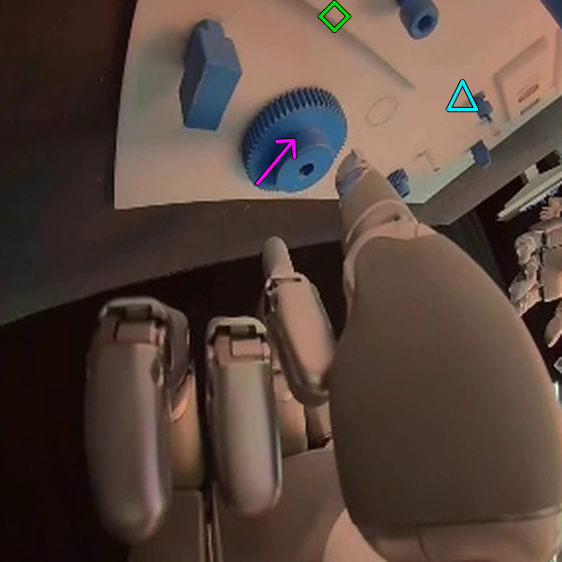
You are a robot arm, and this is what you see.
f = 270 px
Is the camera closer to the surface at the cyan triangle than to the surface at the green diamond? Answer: no
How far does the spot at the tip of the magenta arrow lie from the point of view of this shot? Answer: Somewhere near 13 cm.
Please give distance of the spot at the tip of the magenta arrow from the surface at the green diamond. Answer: 6 cm
